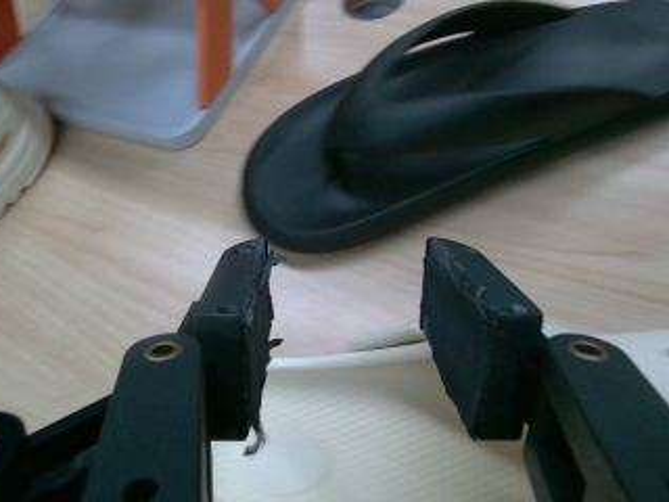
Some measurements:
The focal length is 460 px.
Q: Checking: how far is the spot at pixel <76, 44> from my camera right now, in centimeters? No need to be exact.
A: 38
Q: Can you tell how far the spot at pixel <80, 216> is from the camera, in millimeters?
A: 300
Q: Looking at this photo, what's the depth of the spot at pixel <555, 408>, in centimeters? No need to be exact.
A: 7
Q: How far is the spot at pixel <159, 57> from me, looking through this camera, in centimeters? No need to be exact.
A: 35
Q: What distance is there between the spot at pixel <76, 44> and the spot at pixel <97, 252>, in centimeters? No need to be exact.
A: 22
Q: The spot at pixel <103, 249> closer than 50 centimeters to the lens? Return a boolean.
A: true
